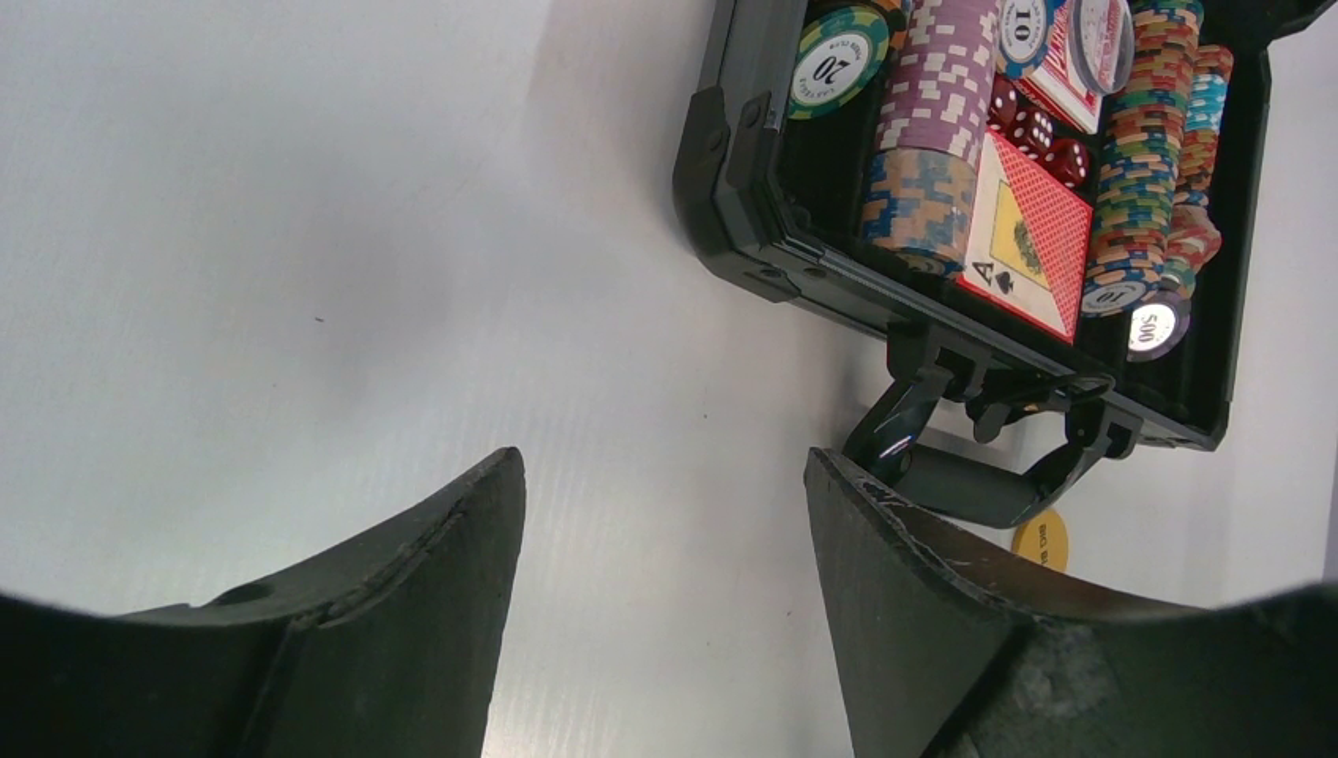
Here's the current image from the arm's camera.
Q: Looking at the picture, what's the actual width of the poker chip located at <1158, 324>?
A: About 2.9 cm across.
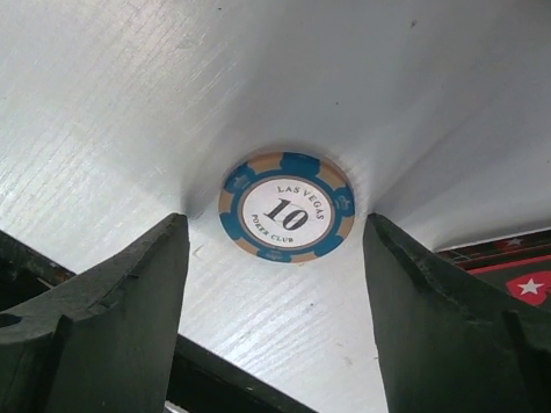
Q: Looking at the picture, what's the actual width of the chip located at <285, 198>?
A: About 4.0 cm across.
